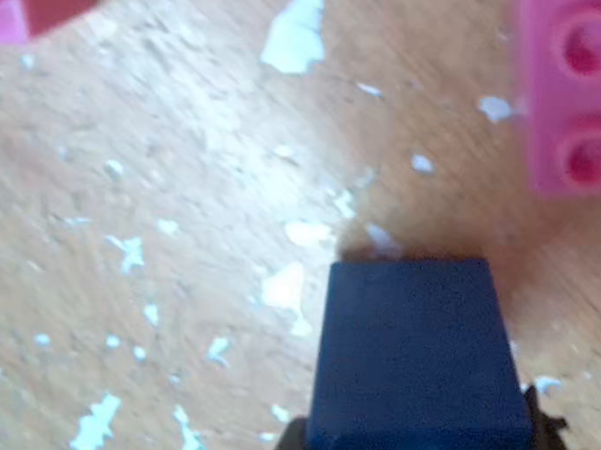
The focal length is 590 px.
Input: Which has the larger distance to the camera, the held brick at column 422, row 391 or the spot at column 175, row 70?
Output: spot at column 175, row 70
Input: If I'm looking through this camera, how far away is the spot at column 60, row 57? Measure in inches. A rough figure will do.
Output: 4
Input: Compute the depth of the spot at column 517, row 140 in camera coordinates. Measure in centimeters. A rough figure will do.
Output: 10
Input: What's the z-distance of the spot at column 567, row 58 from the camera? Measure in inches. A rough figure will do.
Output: 3
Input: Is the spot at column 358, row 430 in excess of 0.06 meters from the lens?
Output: yes
